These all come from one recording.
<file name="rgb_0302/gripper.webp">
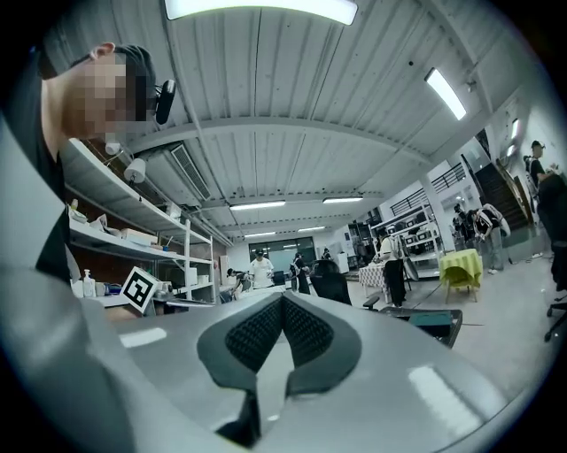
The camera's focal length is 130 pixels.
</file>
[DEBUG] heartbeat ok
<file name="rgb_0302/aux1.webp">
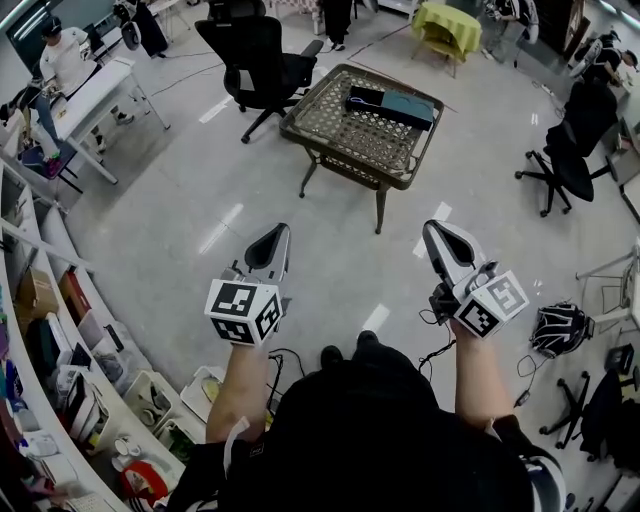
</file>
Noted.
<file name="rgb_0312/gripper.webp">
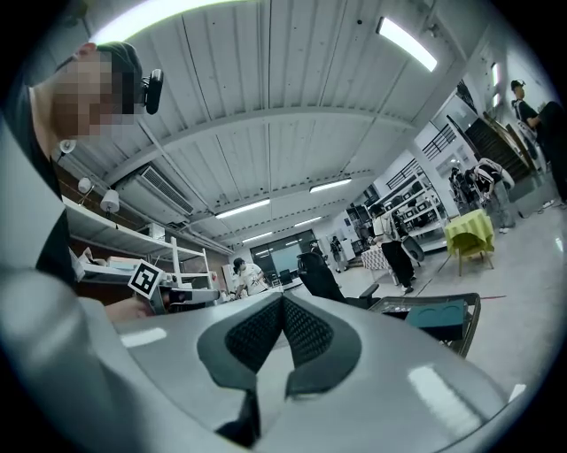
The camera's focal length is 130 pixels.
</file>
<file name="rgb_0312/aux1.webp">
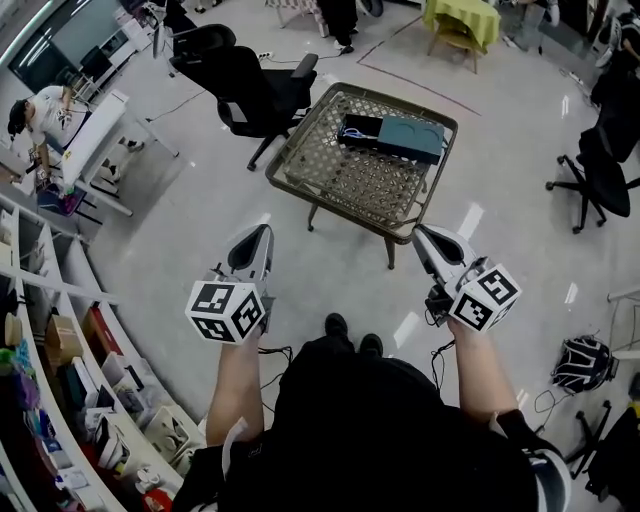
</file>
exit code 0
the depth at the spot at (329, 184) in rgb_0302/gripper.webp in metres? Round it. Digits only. 3.2
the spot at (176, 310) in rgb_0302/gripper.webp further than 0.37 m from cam no
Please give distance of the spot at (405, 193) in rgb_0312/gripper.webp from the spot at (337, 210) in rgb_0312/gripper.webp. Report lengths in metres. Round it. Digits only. 2.5
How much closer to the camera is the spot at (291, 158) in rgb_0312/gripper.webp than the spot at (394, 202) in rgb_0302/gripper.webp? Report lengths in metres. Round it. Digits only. 3.4
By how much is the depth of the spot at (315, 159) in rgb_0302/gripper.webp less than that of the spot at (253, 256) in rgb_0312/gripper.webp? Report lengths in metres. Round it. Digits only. 2.6
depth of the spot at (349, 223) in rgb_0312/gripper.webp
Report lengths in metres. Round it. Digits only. 5.2
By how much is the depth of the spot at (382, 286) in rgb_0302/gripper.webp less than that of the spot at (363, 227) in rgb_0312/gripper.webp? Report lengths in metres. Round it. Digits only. 2.8
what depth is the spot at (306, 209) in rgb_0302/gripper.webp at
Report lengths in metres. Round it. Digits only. 4.4
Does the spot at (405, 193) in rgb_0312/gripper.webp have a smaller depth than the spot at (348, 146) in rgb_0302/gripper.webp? no
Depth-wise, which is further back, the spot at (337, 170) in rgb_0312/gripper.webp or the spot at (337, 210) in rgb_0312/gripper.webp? spot at (337, 210) in rgb_0312/gripper.webp
